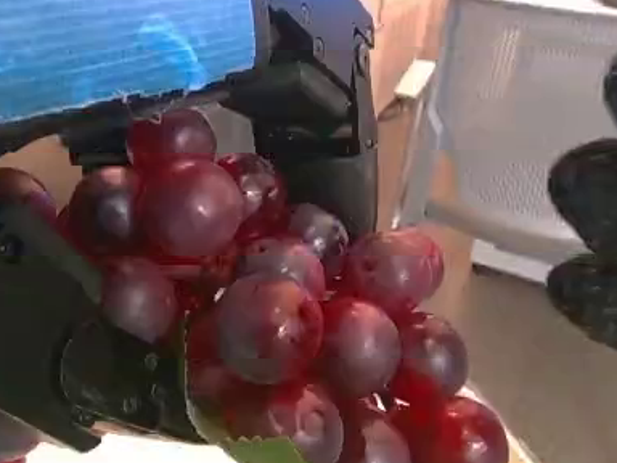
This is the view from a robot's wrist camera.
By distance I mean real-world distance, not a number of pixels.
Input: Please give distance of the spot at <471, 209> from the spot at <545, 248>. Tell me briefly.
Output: The distance is about 144 millimetres.
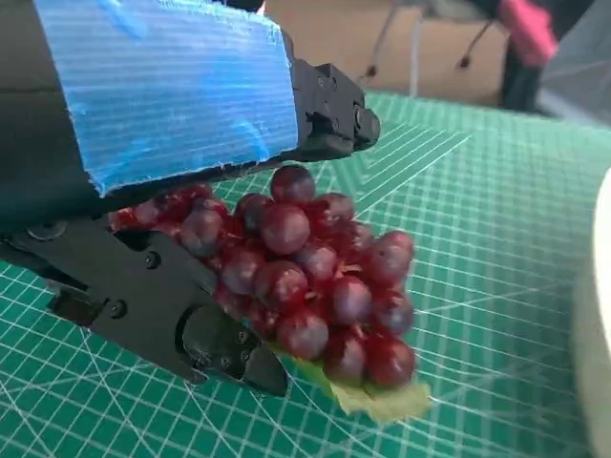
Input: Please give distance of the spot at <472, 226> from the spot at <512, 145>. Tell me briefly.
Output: The distance is about 99 millimetres.
